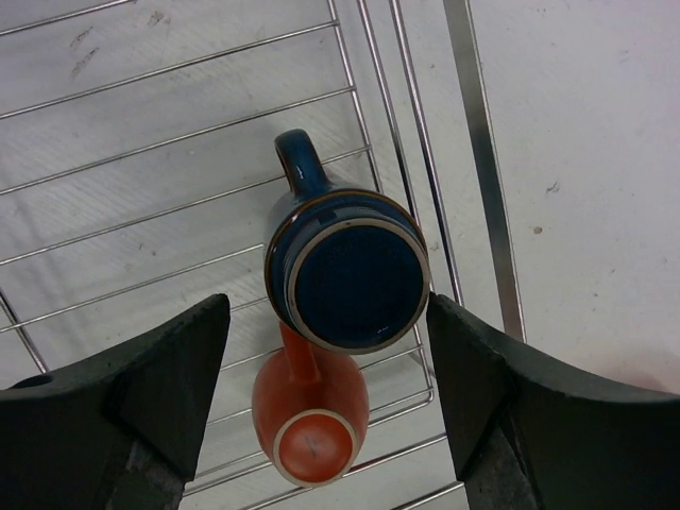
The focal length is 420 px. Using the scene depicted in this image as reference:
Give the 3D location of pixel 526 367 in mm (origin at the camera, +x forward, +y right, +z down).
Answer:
(85, 37, 22)

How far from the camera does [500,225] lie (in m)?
0.26

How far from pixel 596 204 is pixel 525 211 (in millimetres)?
52

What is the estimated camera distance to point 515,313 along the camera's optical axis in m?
0.28

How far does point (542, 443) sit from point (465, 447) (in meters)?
0.04

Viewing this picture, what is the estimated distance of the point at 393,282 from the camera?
146 mm

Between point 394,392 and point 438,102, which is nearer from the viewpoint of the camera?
point 438,102

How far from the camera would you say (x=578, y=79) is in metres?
0.25

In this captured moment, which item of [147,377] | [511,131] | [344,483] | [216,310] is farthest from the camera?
[344,483]

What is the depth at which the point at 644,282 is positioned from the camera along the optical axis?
11.53 inches

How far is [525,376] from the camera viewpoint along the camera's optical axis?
0.256 ft

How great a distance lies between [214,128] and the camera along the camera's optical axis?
216 millimetres

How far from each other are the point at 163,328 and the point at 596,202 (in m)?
0.27

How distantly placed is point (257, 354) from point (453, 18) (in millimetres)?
223

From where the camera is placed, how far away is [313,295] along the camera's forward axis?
0.462 ft

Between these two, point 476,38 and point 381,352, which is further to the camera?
point 381,352

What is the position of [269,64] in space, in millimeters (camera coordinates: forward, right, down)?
(214, -40, -101)

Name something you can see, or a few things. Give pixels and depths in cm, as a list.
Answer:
- dark blue mug (350, 267): 14.1 cm
- upturned orange mug (308, 408): 18.5 cm
